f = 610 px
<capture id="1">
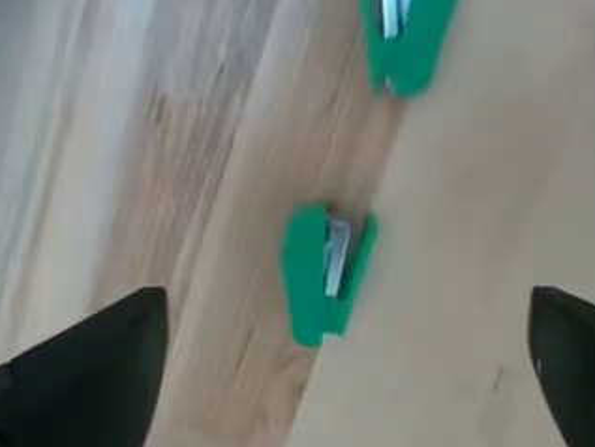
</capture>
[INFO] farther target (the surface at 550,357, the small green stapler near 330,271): the small green stapler near 330,271
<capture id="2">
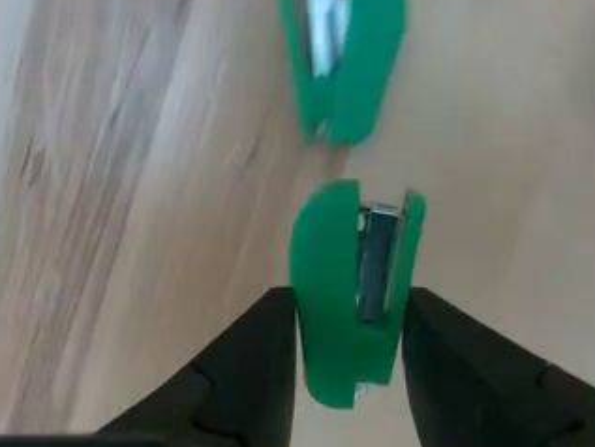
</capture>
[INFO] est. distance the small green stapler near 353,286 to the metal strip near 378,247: 0.008 m
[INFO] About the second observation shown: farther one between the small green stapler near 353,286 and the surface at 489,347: the small green stapler near 353,286
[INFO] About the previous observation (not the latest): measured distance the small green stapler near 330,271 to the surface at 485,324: 0.050 m
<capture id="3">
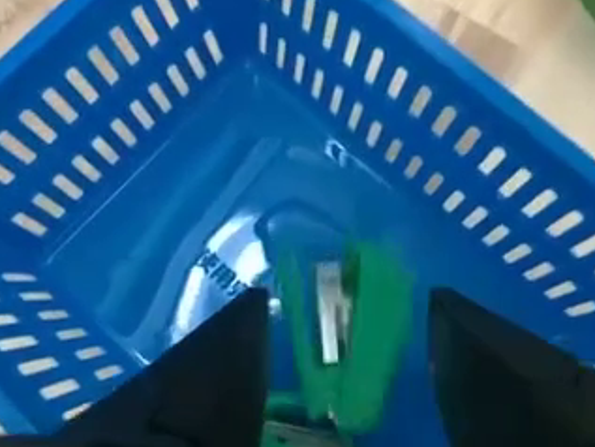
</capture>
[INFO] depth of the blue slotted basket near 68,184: 0.161 m
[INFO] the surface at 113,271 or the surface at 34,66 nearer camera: the surface at 34,66
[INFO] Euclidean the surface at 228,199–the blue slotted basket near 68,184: 0.043 m
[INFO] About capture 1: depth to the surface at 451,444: 0.187 m
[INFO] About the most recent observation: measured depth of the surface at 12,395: 0.111 m
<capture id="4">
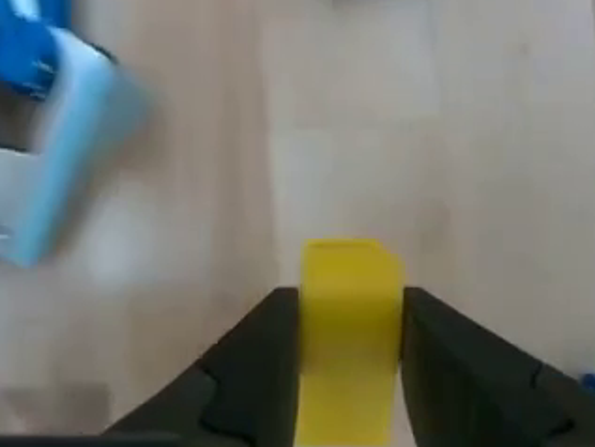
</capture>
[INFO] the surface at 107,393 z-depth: 0.149 m
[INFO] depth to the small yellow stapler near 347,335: 0.102 m
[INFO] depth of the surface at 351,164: 0.153 m
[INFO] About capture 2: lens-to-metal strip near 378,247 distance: 0.102 m
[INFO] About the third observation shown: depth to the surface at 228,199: 0.173 m
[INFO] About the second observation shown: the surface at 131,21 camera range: 0.133 m
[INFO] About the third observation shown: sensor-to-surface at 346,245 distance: 0.169 m
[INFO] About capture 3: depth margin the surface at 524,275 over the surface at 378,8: 0.037 m
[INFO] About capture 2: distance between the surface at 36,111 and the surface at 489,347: 0.109 m
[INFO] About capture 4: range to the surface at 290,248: 0.151 m
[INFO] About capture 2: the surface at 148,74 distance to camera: 0.135 m
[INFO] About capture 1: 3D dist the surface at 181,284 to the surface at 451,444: 0.096 m
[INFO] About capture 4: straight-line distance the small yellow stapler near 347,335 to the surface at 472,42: 0.092 m
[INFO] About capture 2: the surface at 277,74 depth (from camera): 0.135 m
